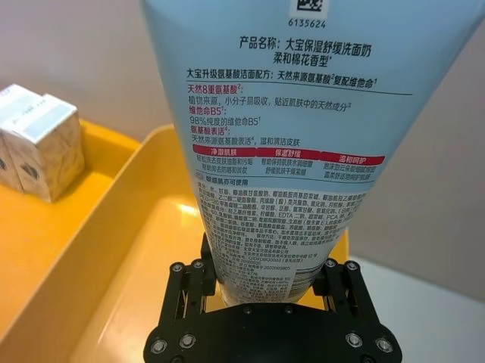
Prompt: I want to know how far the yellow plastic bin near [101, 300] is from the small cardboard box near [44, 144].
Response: approximately 6.2in

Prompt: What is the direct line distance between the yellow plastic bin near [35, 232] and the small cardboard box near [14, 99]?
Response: approximately 5.4in

